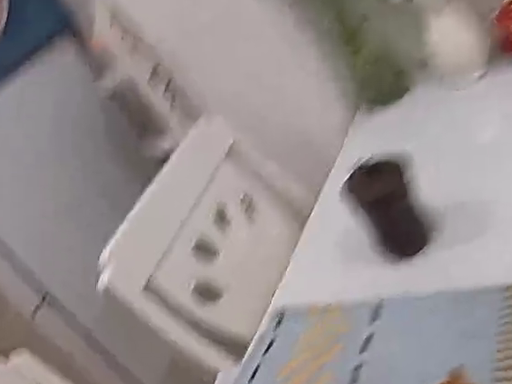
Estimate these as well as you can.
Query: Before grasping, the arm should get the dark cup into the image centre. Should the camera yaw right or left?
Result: right
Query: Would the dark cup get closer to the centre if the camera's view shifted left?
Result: no
